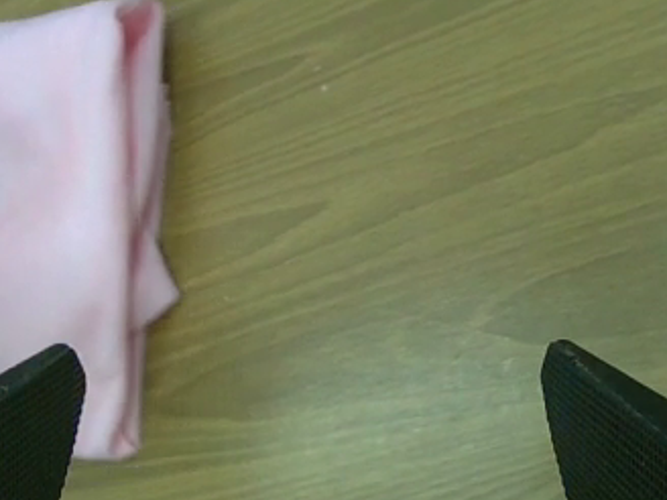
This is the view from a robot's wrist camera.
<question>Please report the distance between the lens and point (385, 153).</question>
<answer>Its depth is about 331 mm.</answer>
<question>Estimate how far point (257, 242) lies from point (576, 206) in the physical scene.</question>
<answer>Best guess: 138 mm.</answer>
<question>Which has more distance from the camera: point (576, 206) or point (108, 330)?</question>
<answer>Point (108, 330) is farther.</answer>
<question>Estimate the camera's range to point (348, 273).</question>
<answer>Close to 327 mm.</answer>
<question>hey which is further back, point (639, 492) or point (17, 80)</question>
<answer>Point (17, 80) is the farther one.</answer>
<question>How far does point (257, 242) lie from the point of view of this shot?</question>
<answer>The camera is 352 mm from point (257, 242).</answer>
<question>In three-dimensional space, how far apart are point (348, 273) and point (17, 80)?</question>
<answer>Just about 193 mm.</answer>
